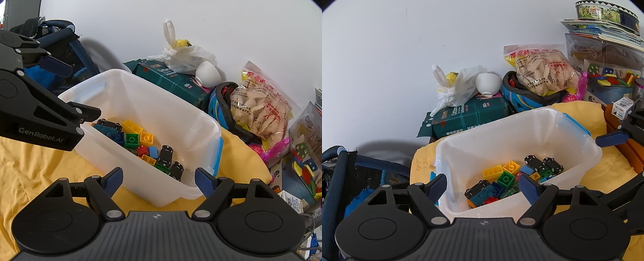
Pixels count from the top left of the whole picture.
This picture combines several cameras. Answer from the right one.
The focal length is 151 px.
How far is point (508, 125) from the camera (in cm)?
31.8
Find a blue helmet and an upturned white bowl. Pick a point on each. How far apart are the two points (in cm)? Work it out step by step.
Blue helmet: pixel (525, 100), depth ≈ 45.3 cm
Upturned white bowl: pixel (488, 83), depth ≈ 48.7 cm
Gap in the image plane ≈ 13.3 cm
Depth gap = 48.7 - 45.3 = 3.4 cm
Distance = √(gap in the image plane² + depth gap²) = √(13.3² + 3.4²) = 13.7 cm
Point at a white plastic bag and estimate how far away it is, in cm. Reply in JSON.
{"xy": [456, 88], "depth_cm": 44.5}
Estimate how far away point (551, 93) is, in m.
0.447
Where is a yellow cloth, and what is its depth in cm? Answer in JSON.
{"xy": [608, 170], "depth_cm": 28.2}
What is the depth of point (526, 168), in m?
0.348
